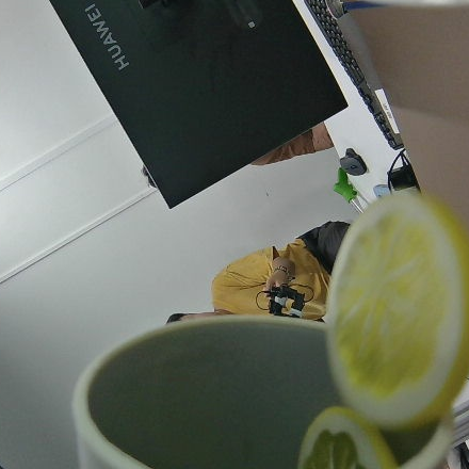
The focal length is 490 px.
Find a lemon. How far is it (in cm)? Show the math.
Position in the image: (403, 306)
Opposite edges: (405, 191), (405, 427)
Span in pixels = 427 − 191 = 236 px
Actual span ≈ 6.2 cm
Distance from the camera = focal length × actual span ÷ span in pixels = 490 × 6.2 ÷ 236 = 12.9 cm
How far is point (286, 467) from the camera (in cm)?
15.2
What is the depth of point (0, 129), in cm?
246.0
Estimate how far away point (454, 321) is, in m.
0.112
